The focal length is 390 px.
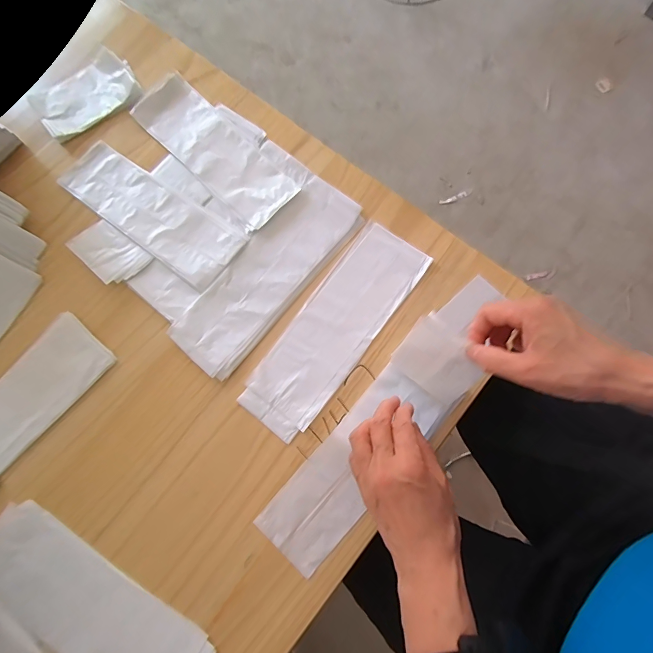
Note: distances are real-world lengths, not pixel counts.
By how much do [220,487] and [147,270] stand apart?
26.0 cm

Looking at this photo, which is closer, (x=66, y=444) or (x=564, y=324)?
(x=564, y=324)

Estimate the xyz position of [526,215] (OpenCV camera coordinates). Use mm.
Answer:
(491, -272, 955)

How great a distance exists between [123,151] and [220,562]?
498 mm

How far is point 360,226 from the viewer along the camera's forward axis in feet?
1.541

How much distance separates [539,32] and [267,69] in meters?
0.742

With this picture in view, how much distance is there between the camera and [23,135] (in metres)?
0.500

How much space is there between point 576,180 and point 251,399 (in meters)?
1.030

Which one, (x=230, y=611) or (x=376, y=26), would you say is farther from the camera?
(x=376, y=26)

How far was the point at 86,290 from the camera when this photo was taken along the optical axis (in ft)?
1.523

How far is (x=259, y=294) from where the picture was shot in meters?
0.451

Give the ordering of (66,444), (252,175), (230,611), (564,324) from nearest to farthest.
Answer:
1. (564,324)
2. (230,611)
3. (66,444)
4. (252,175)

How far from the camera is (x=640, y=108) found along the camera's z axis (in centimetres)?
99.9

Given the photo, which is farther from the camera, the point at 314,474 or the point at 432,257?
the point at 432,257

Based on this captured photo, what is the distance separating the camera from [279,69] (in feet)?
3.538

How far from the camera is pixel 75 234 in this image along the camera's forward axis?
468 millimetres

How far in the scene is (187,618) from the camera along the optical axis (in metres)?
0.376

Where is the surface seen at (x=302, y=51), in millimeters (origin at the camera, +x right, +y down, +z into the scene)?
(-65, -757, 1071)

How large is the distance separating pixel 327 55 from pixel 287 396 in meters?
1.038

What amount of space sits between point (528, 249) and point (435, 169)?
30.4 cm

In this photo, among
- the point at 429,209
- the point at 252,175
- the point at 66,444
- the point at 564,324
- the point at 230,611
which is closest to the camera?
the point at 564,324

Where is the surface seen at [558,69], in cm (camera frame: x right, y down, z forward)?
(60.7, -67.2, 101.8)

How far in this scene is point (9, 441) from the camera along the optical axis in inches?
16.20
